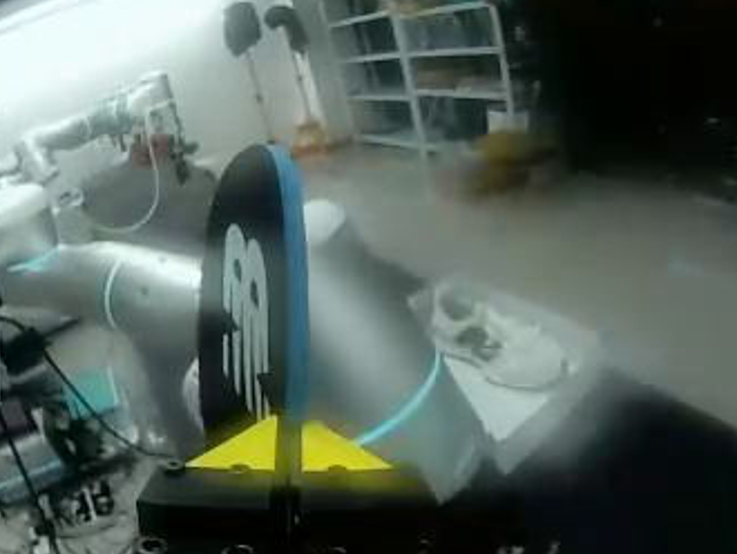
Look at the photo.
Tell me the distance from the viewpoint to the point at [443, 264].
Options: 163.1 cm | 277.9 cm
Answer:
277.9 cm
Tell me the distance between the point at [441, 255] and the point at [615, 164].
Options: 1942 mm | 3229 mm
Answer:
1942 mm
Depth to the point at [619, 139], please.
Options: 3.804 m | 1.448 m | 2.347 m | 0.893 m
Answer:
3.804 m
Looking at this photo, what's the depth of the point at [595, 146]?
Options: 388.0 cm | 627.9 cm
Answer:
388.0 cm
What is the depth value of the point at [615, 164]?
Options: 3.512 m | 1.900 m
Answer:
3.512 m
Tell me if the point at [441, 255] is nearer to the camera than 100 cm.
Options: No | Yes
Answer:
No
